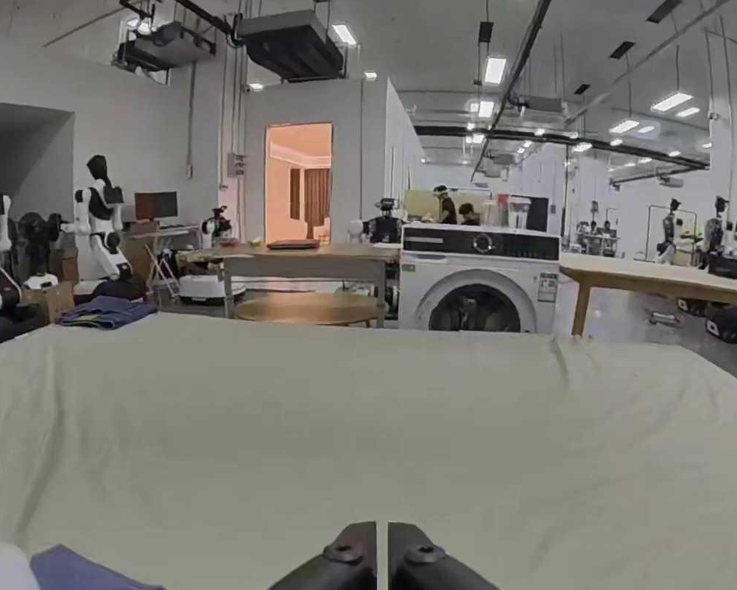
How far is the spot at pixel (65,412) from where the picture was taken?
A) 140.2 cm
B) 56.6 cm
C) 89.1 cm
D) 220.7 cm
B

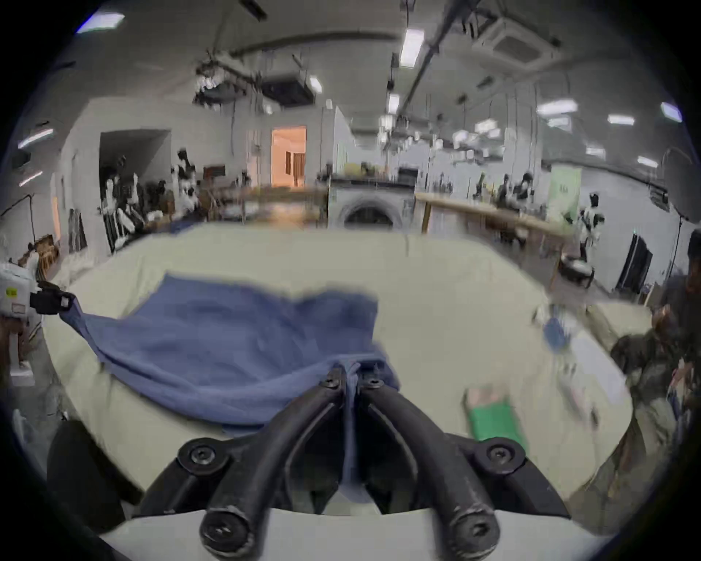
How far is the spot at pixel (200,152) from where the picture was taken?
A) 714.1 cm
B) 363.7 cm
B

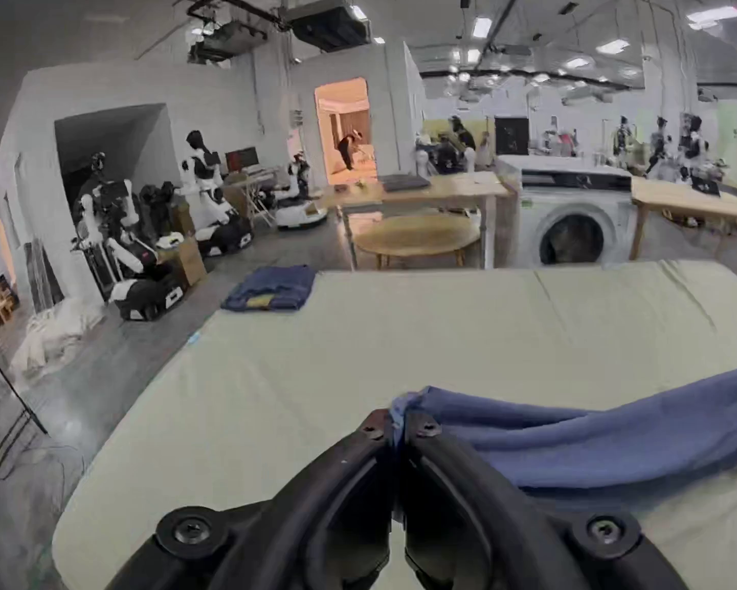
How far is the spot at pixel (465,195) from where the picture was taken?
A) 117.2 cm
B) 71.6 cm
A

